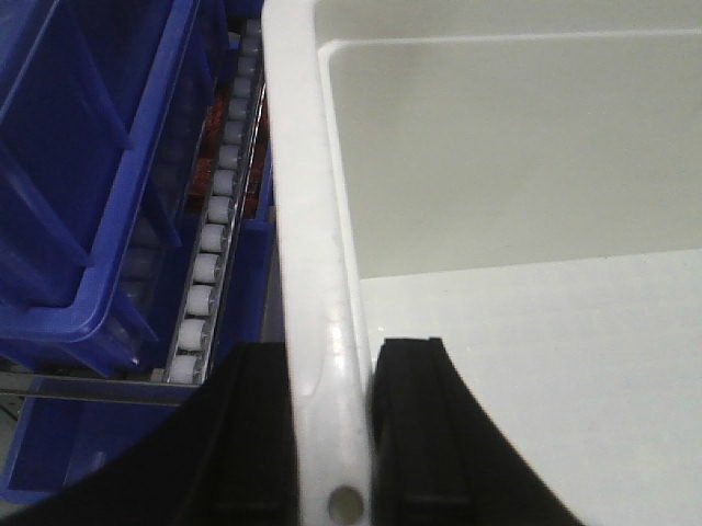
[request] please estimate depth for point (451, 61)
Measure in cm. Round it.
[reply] 17
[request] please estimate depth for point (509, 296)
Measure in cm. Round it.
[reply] 33
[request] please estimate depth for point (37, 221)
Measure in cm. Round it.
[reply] 30
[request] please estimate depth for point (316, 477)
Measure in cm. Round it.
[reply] 9
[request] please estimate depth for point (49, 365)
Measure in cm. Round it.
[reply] 46
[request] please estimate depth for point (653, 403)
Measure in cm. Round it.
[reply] 32
